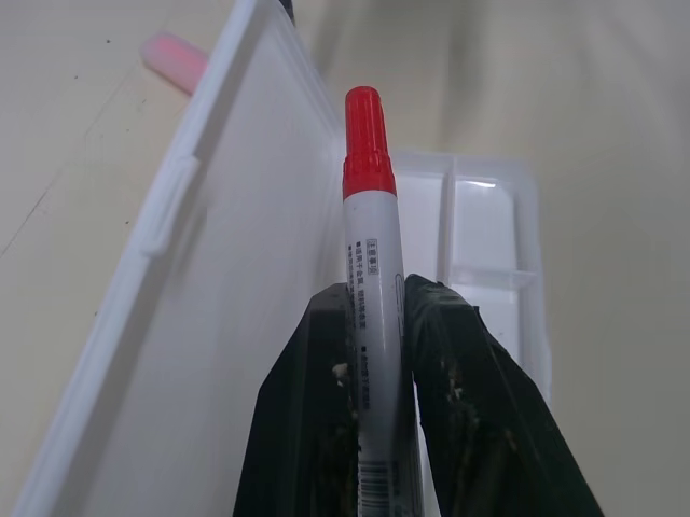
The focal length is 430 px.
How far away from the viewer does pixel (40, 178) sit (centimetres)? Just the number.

23.9

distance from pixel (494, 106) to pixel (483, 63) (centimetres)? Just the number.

3.6

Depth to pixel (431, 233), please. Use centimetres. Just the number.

19.5

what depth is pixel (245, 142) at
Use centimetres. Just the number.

13.4

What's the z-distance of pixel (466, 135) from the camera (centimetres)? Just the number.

22.5

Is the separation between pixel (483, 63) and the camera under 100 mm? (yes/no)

No

